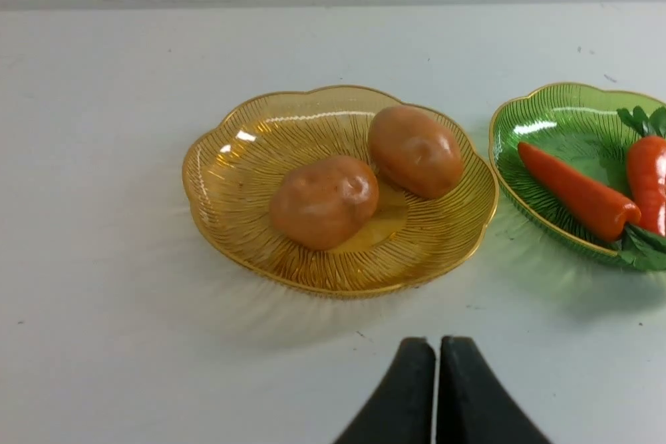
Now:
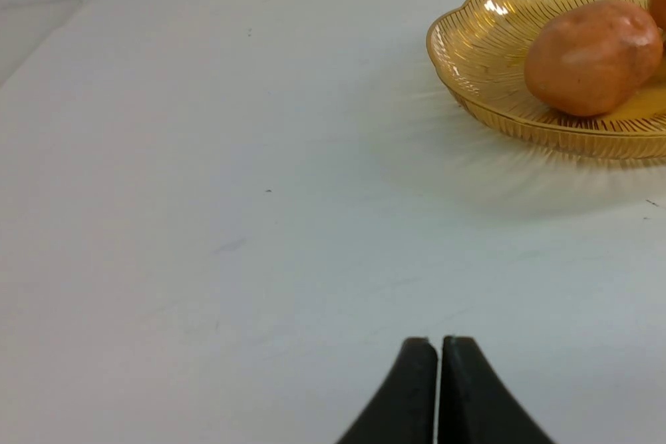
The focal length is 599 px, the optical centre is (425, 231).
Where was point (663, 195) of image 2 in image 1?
[369, 327]
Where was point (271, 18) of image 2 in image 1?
[16, 94]
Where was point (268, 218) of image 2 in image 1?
[20, 356]
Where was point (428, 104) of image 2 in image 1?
[184, 222]
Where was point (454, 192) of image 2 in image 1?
[203, 324]
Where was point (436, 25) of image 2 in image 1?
[190, 154]
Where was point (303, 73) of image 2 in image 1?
[54, 173]
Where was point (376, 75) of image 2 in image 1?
[132, 181]
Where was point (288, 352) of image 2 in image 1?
out of view
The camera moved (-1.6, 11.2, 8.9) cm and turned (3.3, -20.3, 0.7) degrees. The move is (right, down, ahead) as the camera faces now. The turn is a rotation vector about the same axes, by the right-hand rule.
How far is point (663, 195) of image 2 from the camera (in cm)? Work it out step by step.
Match in image 1: (369, 327)
Lens distortion: small
Corrected for the turn = (369, 327) rotated by (-3.3, 20.3, -0.7) degrees = (587, 366)
Shift in y = 366 - 195 = 171 px
Pixels from centre = 366 - 231 = 135 px
Depth = (focal length * move down - pixels from centre * move ahead) / shift = (599 * 11.2 - 135 * 8.9) / 171 = (6708.8 - 1201.5) / 171 = 5507.3 / 171 = 32.2 cm
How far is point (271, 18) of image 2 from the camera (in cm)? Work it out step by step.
Match in image 1: (16, 94)
Lens distortion: small
Corrected for the turn = (16, 94) rotated by (-3.3, 20.3, -0.7) degrees = (277, 151)
Shift in y = 151 - 18 = 133 px
Pixels from centre = 151 - 231 = -80 px
Depth = (focal length * move down - pixels from centre * move ahead) / shift = (599 * 11.2 - (-80) * 8.9) / 133 = (6708.8 - (-712)) / 133 = 7420.8 / 133 = 55.8 cm
